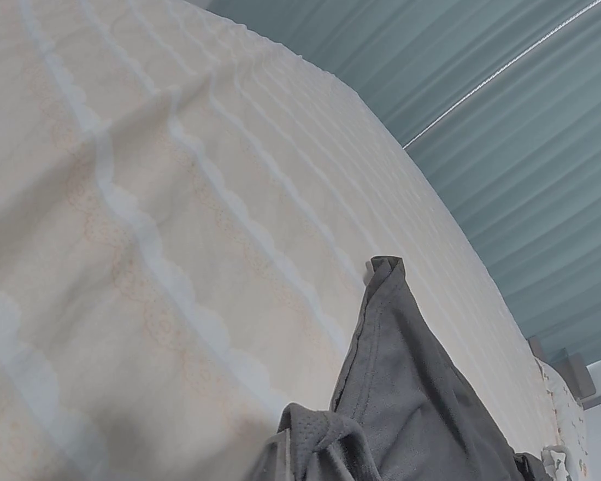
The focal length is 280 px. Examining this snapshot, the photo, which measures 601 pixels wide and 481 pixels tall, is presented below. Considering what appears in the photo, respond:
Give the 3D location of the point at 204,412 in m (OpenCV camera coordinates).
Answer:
(-0.041, 0.072, 0.102)

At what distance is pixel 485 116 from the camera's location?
3.980ft

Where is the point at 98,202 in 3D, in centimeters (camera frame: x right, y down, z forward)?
(-10.0, -2.2, 12.4)

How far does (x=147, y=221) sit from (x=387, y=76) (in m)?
1.59

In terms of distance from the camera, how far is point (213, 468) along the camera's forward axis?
8.8cm

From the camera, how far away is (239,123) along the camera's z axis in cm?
26.9

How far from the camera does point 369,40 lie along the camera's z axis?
1.36m

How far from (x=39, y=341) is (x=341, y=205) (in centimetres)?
29.0

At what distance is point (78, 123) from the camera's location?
0.14 meters

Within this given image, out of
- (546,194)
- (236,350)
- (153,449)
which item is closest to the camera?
(153,449)

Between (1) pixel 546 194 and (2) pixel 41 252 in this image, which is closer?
(2) pixel 41 252

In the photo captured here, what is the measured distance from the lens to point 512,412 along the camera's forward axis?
15.96 inches

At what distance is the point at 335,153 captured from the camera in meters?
0.42

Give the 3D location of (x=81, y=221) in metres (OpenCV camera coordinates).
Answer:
(-0.101, -0.013, 0.113)

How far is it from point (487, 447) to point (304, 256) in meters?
0.31

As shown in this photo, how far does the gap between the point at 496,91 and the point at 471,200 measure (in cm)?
56.1

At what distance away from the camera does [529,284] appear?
1.29 meters

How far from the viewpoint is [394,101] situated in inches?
55.12

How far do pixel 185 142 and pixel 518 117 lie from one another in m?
1.56

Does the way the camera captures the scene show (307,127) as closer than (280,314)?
No

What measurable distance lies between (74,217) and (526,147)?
165.3 cm

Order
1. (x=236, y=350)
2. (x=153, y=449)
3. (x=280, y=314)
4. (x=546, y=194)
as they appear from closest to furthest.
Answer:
(x=153, y=449) → (x=236, y=350) → (x=280, y=314) → (x=546, y=194)

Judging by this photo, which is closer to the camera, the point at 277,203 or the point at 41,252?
the point at 41,252
